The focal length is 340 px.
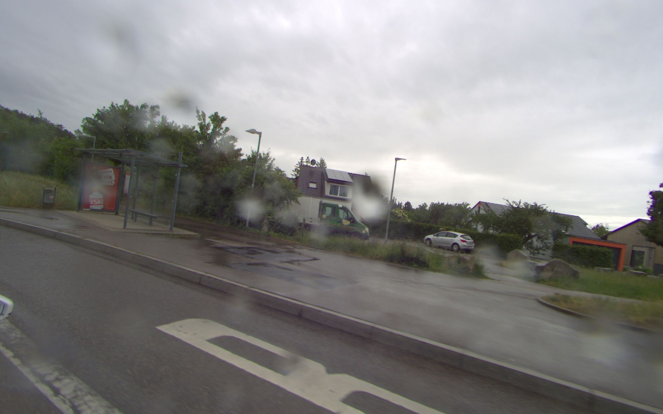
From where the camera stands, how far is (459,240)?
2652 centimetres

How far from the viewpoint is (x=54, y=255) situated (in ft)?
21.6

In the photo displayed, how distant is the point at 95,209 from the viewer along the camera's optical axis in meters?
13.7

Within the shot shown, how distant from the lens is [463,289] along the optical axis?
755 cm

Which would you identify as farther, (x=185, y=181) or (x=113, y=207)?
(x=185, y=181)

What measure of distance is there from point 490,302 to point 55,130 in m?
51.5

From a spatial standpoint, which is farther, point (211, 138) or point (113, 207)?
point (211, 138)

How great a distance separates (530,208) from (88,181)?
3404cm

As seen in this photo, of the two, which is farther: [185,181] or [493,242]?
[493,242]

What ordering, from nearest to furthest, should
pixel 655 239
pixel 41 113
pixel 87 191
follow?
pixel 87 191 → pixel 655 239 → pixel 41 113

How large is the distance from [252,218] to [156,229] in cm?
551

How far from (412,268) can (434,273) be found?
790mm

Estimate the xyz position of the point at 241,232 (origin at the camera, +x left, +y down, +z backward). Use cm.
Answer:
(428, 72, -1601)

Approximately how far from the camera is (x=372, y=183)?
45.6 meters

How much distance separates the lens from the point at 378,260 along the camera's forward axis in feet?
37.8

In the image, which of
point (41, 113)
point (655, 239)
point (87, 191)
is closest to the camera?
point (87, 191)

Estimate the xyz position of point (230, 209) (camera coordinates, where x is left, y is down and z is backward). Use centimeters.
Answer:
(504, -33, -1682)

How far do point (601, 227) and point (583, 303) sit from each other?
93175 mm

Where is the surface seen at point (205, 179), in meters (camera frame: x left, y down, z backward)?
(6.86, -1.91, -18.41)

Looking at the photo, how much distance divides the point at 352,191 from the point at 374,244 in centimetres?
2835

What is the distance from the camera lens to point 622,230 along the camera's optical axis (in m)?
54.3

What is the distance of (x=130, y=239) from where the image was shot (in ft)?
29.1

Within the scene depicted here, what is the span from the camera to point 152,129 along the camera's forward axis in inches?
1404
